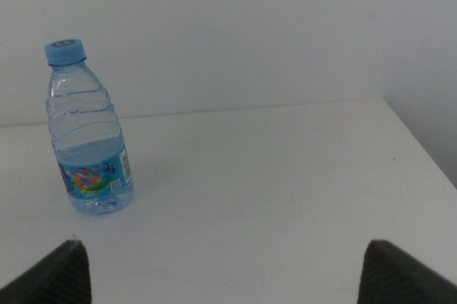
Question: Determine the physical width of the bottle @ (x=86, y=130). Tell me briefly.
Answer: roughly 0.062 meters

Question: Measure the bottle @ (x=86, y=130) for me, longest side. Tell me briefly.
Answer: I'd guess 0.168 meters.

